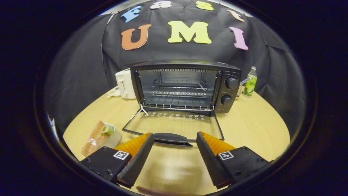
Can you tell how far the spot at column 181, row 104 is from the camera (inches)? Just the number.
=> 12.1
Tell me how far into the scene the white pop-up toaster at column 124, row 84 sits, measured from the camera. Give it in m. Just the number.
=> 0.352
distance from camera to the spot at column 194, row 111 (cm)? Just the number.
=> 30.5
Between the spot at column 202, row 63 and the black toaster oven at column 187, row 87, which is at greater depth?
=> black toaster oven at column 187, row 87
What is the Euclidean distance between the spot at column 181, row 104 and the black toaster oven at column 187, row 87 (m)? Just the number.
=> 0.176
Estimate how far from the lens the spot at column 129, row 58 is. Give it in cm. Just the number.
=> 57.7
